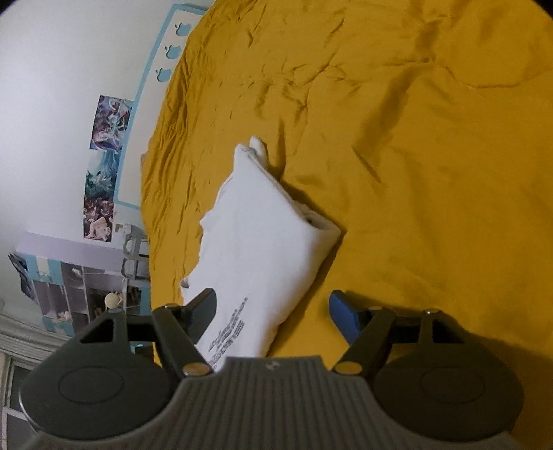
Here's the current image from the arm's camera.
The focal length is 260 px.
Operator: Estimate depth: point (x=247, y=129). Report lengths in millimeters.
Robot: 399 mm.
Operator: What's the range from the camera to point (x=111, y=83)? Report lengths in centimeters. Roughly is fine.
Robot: 129 cm.
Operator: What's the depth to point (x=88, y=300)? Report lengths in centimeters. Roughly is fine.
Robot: 213 cm.
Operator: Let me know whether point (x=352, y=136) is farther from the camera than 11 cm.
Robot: Yes.
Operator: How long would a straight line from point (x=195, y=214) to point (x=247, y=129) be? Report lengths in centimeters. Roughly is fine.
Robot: 37 cm.
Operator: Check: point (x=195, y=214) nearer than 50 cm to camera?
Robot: No.
